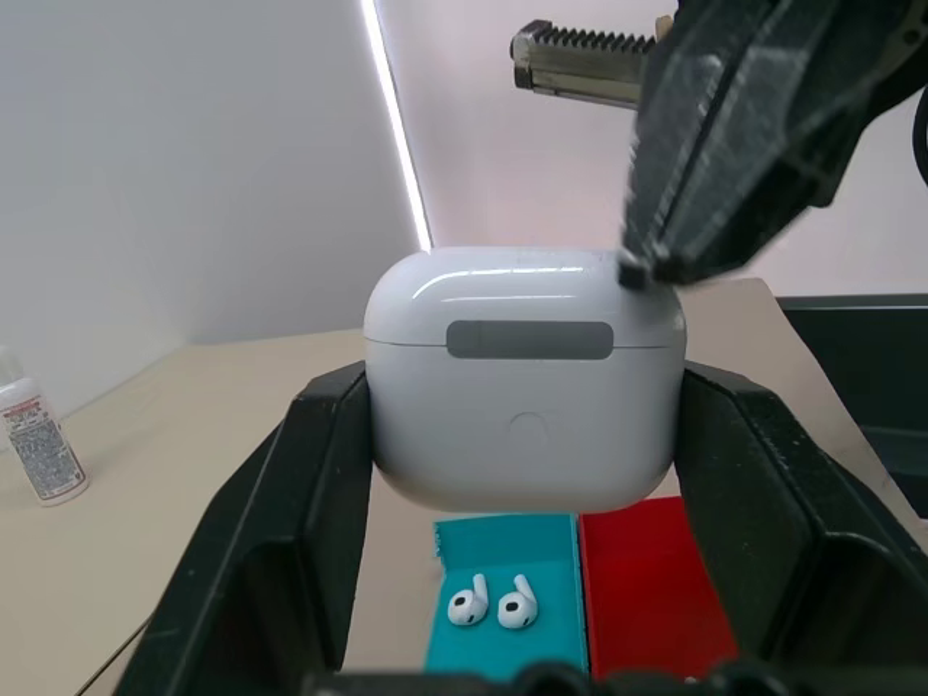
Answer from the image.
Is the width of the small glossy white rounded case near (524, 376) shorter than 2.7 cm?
Nope.

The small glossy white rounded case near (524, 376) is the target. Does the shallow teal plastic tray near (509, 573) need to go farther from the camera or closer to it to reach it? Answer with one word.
Closer.

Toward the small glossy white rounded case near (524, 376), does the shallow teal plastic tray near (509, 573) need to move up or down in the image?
Up.

